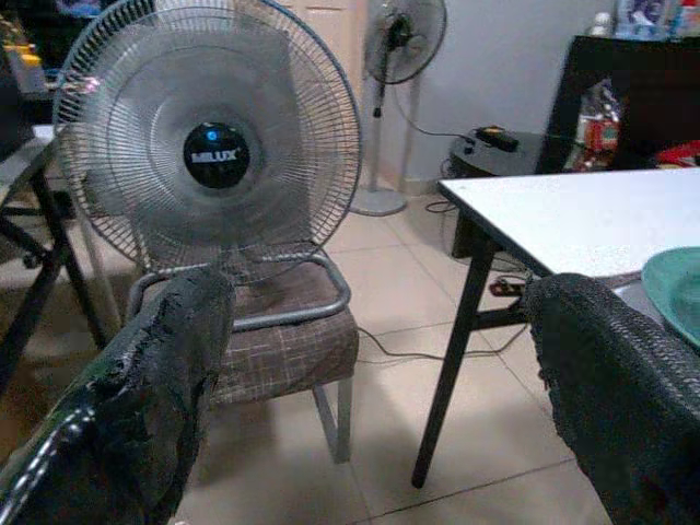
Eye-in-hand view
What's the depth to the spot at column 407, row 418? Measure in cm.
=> 105.5cm.
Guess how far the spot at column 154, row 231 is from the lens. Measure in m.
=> 0.658m.
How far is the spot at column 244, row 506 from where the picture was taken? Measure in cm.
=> 86.8cm.
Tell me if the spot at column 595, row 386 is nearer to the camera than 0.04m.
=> No.
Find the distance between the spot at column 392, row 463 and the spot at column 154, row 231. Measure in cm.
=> 67.9cm.
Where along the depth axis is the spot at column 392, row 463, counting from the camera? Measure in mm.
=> 955mm.
